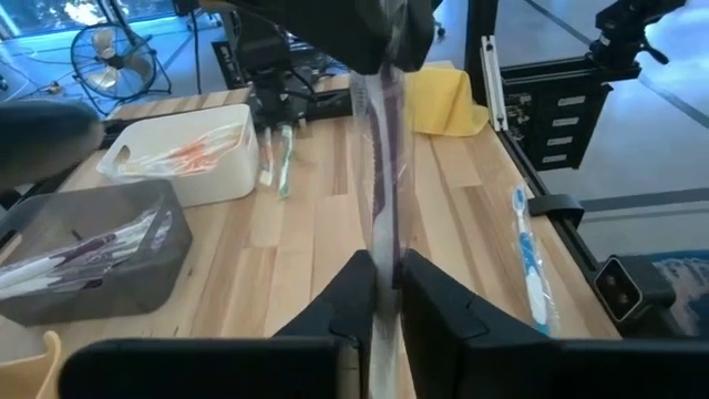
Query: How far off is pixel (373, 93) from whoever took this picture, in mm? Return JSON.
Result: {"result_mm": 89}
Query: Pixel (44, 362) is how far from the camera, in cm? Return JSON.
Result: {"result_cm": 30.2}
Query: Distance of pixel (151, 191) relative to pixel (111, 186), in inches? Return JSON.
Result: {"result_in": 1.9}
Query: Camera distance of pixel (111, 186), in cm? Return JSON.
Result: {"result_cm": 42.8}
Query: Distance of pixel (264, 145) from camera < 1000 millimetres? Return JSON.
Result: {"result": true}
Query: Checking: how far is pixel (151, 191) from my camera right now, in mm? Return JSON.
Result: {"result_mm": 429}
